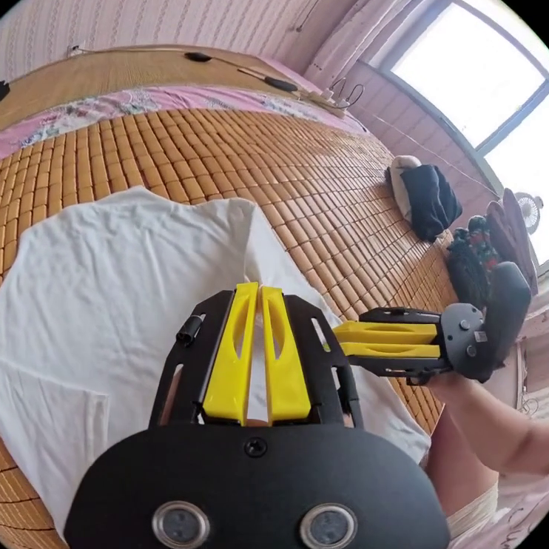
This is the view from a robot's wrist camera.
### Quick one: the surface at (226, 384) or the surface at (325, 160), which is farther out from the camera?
surface at (325, 160)

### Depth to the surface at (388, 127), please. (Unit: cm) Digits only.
127.1

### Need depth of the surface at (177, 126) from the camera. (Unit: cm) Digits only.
33.6

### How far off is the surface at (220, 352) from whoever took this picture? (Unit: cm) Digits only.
7.7

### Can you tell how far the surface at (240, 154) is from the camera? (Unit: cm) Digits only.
36.7

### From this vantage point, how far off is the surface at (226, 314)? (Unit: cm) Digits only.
9.4

